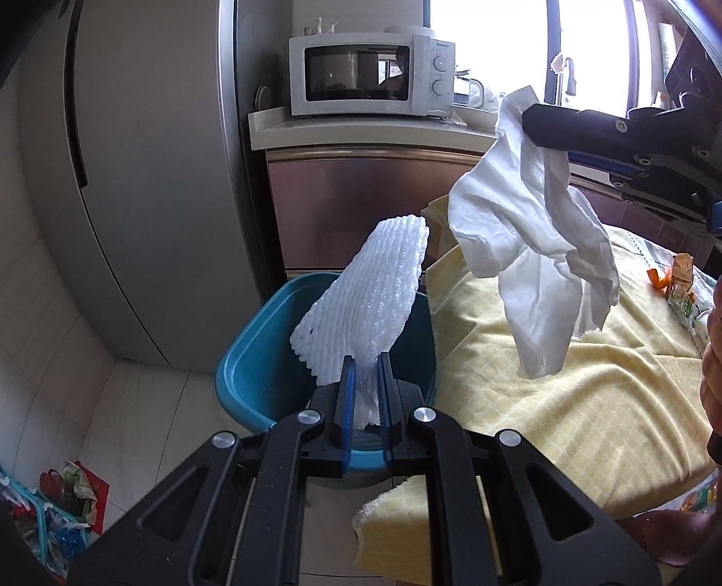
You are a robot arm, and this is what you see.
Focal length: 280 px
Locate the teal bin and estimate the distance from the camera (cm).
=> 252,361, 25.7 cm
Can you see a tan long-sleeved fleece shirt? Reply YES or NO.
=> NO.
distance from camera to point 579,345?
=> 16.9 cm.
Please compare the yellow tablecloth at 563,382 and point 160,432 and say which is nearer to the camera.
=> The yellow tablecloth at 563,382.
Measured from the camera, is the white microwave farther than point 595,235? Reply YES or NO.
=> YES.
